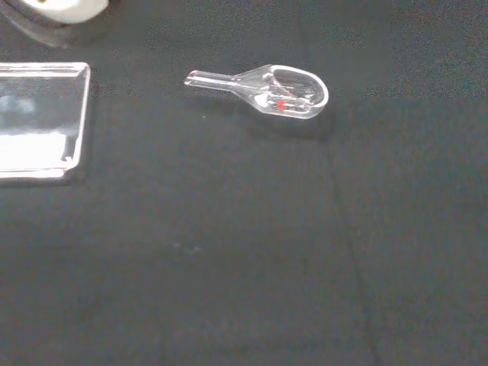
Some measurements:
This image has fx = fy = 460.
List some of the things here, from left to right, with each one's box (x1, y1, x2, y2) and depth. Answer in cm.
1. clear plastic tray: [0, 63, 91, 180]; 34.3 cm
2. white object: [0, 133, 67, 172]; 32.2 cm
3. clear glass scoop: [185, 65, 329, 119]; 34.8 cm

